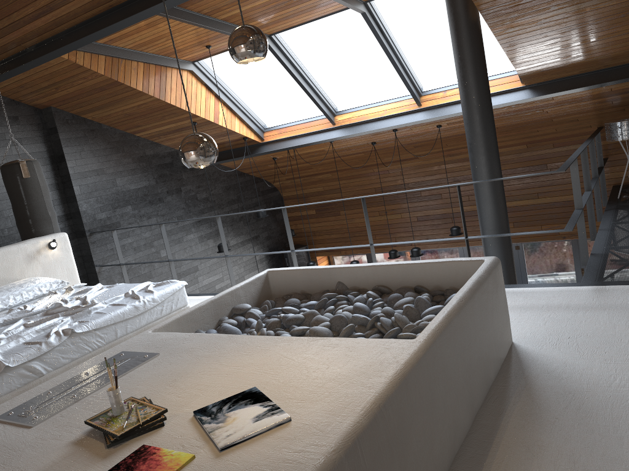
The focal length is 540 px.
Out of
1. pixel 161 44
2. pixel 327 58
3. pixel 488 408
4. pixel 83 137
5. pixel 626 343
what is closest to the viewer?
pixel 488 408

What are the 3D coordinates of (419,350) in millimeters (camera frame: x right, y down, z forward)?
(435, 483, 2262)

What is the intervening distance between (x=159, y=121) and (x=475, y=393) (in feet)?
20.3

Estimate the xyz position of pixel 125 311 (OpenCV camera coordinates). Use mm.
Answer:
(-1337, 549, 3855)

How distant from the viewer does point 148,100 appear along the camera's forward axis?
22.6 feet

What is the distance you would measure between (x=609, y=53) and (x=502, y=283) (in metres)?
3.63

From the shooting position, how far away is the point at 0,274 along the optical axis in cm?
507

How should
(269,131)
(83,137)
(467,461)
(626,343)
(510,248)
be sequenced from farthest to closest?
(269,131), (83,137), (510,248), (626,343), (467,461)

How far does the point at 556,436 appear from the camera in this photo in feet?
8.02

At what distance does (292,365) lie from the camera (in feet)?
7.71

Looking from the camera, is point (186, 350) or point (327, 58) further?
point (327, 58)

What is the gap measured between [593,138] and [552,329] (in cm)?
381

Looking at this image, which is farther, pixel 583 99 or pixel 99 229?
pixel 99 229

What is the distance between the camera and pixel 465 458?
2.42 m

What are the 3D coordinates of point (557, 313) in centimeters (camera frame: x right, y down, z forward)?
(171, 55, 382)

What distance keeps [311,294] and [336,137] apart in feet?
13.5

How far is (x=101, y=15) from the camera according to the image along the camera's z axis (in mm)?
4940

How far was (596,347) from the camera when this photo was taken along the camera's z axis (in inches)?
126

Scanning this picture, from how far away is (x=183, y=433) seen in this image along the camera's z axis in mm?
1937

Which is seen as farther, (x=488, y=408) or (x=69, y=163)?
(x=69, y=163)

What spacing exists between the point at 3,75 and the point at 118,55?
1213 mm

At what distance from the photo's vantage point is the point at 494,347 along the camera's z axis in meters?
3.12

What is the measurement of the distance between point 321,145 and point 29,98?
4.11 m
